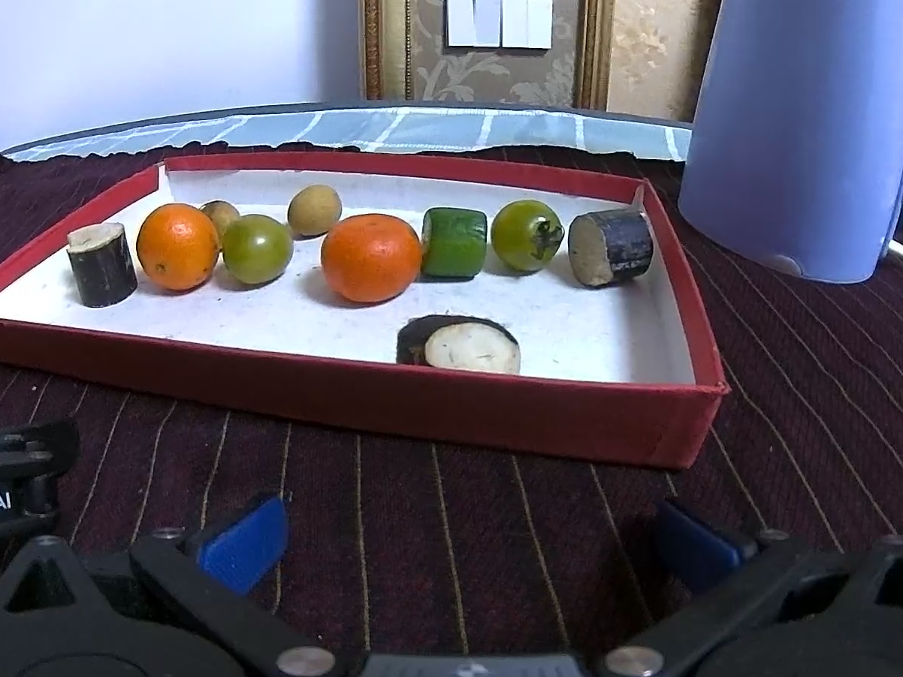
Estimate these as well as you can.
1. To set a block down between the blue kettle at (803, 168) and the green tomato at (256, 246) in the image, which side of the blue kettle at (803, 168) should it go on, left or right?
left
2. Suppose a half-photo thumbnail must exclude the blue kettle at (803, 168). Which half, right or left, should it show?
left
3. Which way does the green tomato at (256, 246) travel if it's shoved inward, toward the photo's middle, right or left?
right
